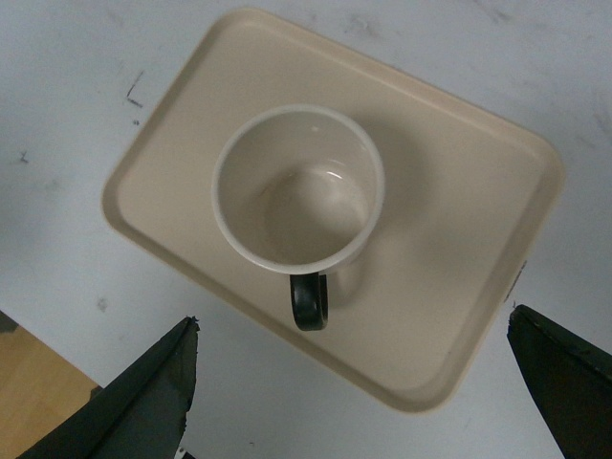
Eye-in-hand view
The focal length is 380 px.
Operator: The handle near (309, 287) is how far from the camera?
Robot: 21.2 centimeters or so.
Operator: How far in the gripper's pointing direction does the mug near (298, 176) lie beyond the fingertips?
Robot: Approximately 21.0 centimeters.
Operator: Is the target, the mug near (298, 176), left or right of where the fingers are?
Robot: From what I can see, left.
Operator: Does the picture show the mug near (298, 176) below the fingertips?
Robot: No.
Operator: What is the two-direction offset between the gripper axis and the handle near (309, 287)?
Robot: Move the gripper 0.7 centimeters left and 6.2 centimeters down.
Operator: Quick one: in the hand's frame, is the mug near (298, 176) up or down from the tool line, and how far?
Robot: The up/down move of the end effector in its own frame that lines it up with the mug near (298, 176) is 4.3 centimeters down.
